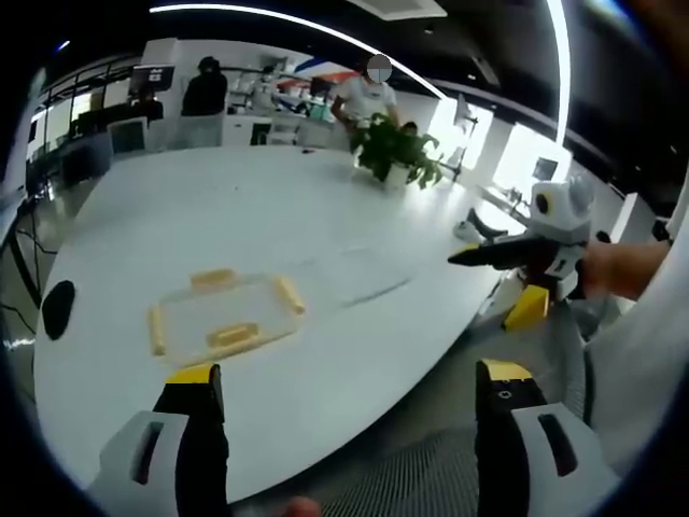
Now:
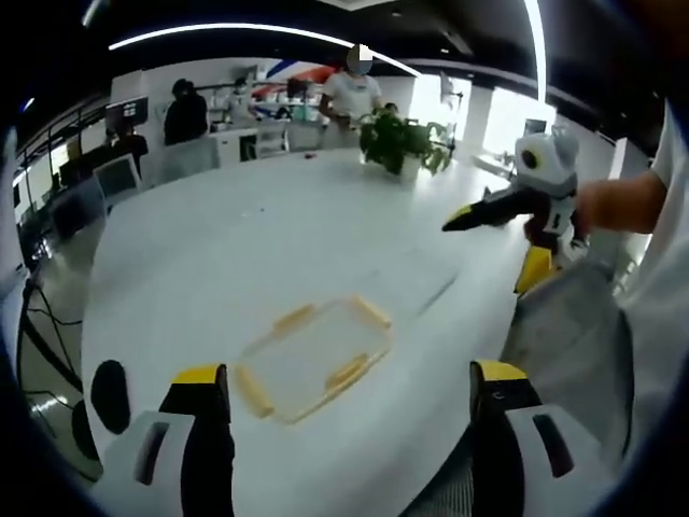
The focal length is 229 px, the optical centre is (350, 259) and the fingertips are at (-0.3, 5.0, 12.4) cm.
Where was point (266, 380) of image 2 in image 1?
[169, 326]
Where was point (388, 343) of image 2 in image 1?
[294, 325]
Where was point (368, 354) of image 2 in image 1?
[262, 328]
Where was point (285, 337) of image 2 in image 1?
[201, 296]
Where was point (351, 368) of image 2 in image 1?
[234, 333]
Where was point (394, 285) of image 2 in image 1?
[327, 276]
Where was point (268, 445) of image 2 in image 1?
[149, 380]
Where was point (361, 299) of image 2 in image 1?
[282, 281]
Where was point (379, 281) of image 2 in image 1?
[314, 269]
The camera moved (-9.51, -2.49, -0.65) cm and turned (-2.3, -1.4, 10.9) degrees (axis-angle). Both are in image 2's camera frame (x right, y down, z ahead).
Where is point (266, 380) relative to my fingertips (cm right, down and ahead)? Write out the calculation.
Match in image 1: (169, 326)
Lens distortion: too large to triangulate
Depth ≈ 21.6 cm
Right of the camera ≈ -9.3 cm
Down from the camera ≈ 13.4 cm
Offset = (right, down, depth) − fingertips = (-9.3, 13.4, 21.6) − (-0.3, 5.0, 12.4) = (-9.0, 8.4, 9.2) cm
Between the fingers? no
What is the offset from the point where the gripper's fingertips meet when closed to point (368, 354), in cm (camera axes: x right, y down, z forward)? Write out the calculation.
Match in image 1: (262, 328)
Lens distortion: too large to triangulate
Depth ≈ 26.1 cm
Right of the camera ≈ 2.2 cm
Down from the camera ≈ 11.6 cm
Offset = (right, down, depth) − fingertips = (2.2, 11.6, 26.1) − (-0.3, 5.0, 12.4) = (2.5, 6.6, 13.7) cm
Between the fingers? no
